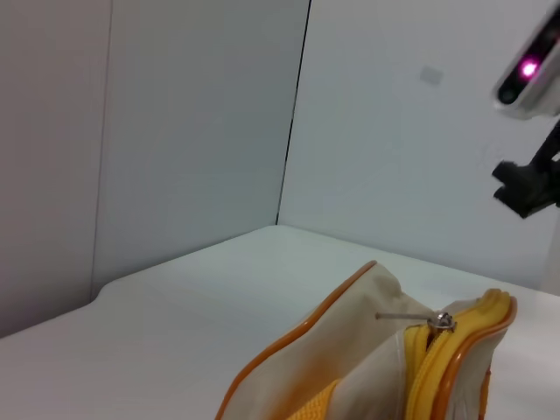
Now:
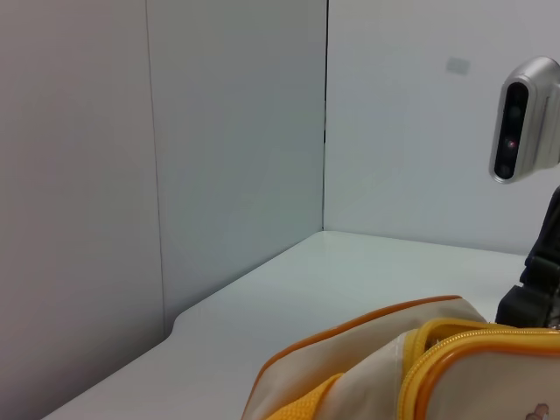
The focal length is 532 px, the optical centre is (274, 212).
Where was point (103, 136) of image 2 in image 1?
[47, 76]
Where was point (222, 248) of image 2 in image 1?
[167, 222]
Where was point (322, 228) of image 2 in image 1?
[276, 222]
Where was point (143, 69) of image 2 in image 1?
[102, 14]
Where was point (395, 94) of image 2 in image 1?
[367, 95]
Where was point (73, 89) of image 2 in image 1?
[20, 18]
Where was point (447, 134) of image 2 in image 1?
[412, 142]
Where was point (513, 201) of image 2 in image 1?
[467, 217]
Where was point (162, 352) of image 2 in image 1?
[81, 317]
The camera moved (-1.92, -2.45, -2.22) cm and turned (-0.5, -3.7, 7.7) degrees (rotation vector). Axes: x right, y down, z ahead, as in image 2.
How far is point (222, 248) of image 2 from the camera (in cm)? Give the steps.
Same point in image 1: (167, 222)
Lens distortion: small
With the camera's turn undone = (167, 222) rotated by (0.5, 3.7, -7.7) degrees = (204, 229)
Disparity in y = 229 − 248 = -19 px
Pixels from centre = 229 − 212 = 17 px
Depth = (focal length × move down − pixels from centre × move ahead) / disparity = (532 × (-2.45) − 17 × (-2.22)) / (-19) = (-1303.4 − (-37.74)) / (-19) = -1265.66 / (-19) = 66.6 cm
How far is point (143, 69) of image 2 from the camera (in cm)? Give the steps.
Same point in image 1: (102, 14)
Lens distortion: small
With the camera's turn undone = (102, 14) rotated by (0.5, 3.7, -7.7) degrees = (114, 35)
Disparity in y = 35 − 69 = -34 px
Pixels from centre = 35 − 212 = -177 px
Depth = (focal length × move down − pixels from centre × move ahead) / disparity = (532 × (-2.45) − (-177) × (-2.22)) / (-34) = (-1303.4 − 392.94) / (-34) = -1696.34 / (-34) = 49.9 cm
